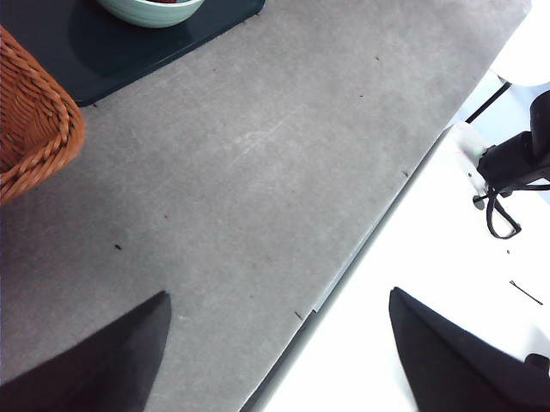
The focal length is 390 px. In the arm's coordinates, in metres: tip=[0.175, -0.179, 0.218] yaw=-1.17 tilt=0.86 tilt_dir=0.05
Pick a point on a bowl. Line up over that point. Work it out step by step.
Bowl: at (143, 13)
Spot straight below the gripper: (186, 352)
Error right in the picture ≈ -0.068 m
Error up in the picture ≈ 0.257 m
Picture right, in the arm's axes = (cos(yaw), sin(yaw)) = (cos(-1.17), sin(-1.17)) = (0.390, -0.921)
Picture up, in the arm's axes = (-sin(yaw), cos(yaw)) = (0.921, 0.390)
Move = error right × picture right + error up × picture up = -0.068 × (0.390, -0.921) + 0.257 × (0.921, 0.390) = (0.210, 0.163) m
Target = tip + move = (0.175, -0.179) + (0.210, 0.163) = (0.385, -0.016) m
Distance to move = √(0.210² + 0.163²) = 0.266 m
Lined up already (within 0.02 m)? 0.266 ≥ 0.02, so no
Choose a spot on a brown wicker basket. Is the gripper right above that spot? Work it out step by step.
Brown wicker basket: at (40, 119)
Spot straight below the gripper: (186, 352)
Error right in the picture ≈ -0.116 m
Error up in the picture ≈ 0.135 m
Picture right, in the arm's axes = (cos(yaw), sin(yaw)) = (cos(-1.17), sin(-1.17)) = (0.390, -0.921)
Picture up, in the arm's axes = (-sin(yaw), cos(yaw)) = (0.921, 0.390)
Move = error right × picture right + error up × picture up = -0.116 × (0.390, -0.921) + 0.135 × (0.921, 0.390) = (0.079, 0.159) m
Target = tip + move = (0.175, -0.179) + (0.079, 0.159) = (0.254, -0.020) m
Distance to move = √(0.079² + 0.159²) = 0.178 m
Lined up (within 0.02 m)? 0.178 ≥ 0.02, so no
